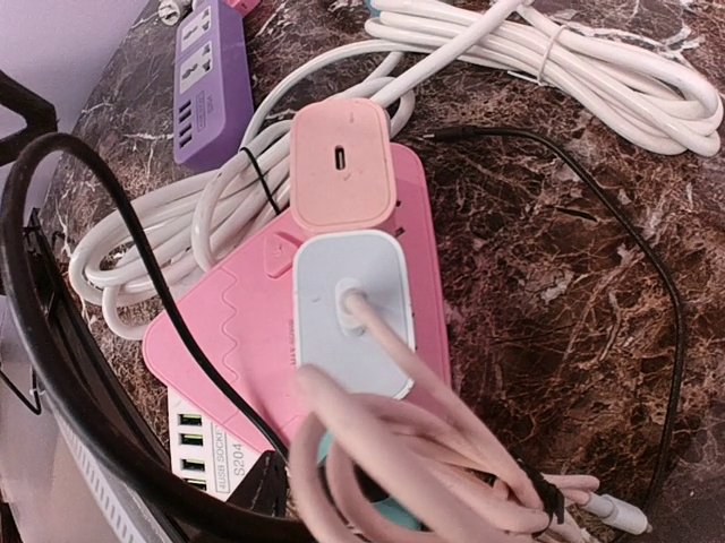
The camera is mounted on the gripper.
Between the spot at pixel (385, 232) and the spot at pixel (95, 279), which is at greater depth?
The spot at pixel (95, 279)

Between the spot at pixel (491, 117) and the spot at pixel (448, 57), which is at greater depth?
The spot at pixel (491, 117)

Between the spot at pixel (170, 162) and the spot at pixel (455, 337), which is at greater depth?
The spot at pixel (170, 162)

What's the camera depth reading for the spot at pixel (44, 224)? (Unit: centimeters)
About 46.1 cm

